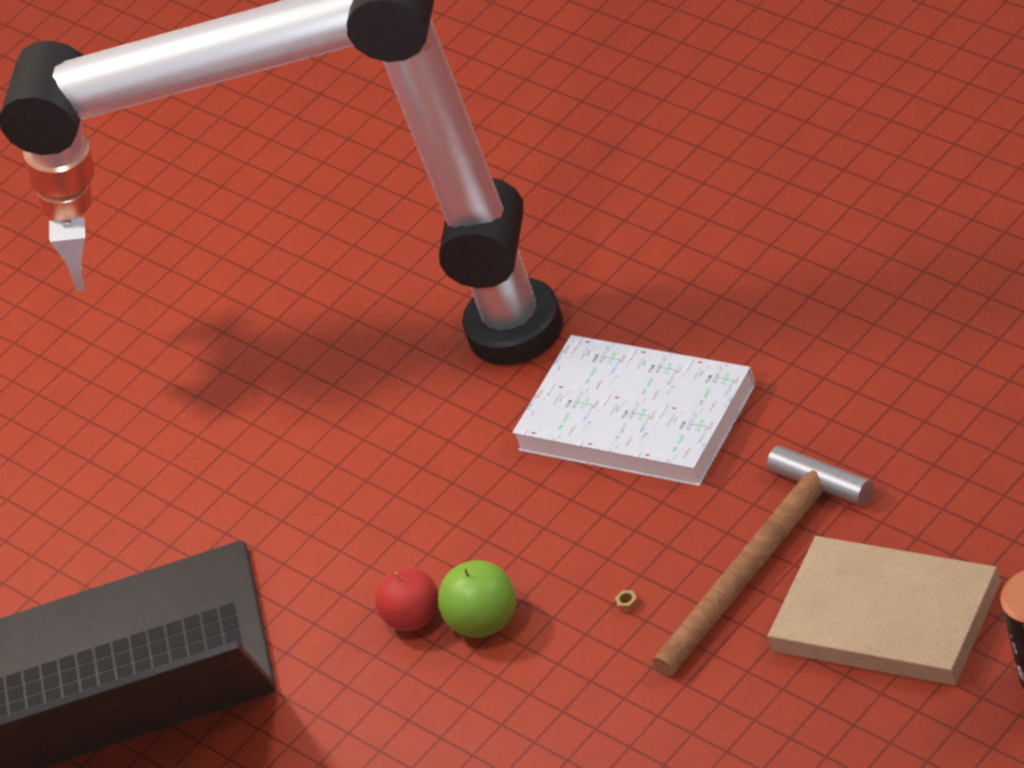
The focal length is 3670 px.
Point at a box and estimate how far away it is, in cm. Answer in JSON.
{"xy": [884, 610], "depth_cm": 347.7}
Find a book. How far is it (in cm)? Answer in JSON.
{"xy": [635, 409], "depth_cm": 374.0}
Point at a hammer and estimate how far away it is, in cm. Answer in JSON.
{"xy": [762, 545], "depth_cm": 357.4}
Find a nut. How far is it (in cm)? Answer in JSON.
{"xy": [625, 597], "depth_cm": 359.7}
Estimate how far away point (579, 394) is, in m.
3.77
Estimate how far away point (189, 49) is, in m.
3.63
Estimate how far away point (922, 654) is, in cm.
342.9
